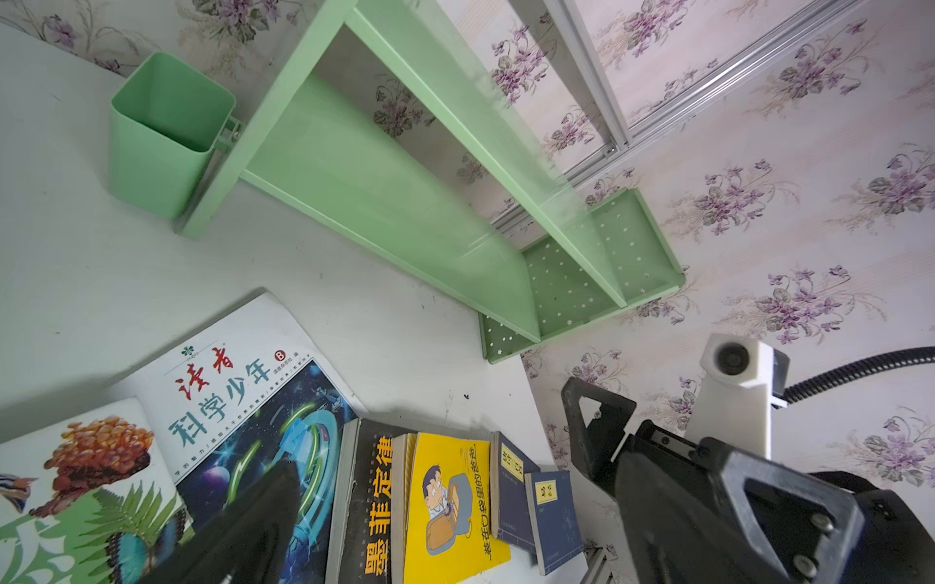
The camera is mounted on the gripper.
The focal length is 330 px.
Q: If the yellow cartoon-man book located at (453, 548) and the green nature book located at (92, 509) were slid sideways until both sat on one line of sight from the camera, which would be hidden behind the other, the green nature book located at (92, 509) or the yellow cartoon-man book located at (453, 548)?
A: The yellow cartoon-man book
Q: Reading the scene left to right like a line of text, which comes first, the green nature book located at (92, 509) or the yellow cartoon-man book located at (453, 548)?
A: The green nature book
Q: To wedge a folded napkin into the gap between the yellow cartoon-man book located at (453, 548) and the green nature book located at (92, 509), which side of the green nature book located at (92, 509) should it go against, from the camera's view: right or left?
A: Right
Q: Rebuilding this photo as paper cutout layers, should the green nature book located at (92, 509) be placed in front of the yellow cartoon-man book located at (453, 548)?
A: Yes
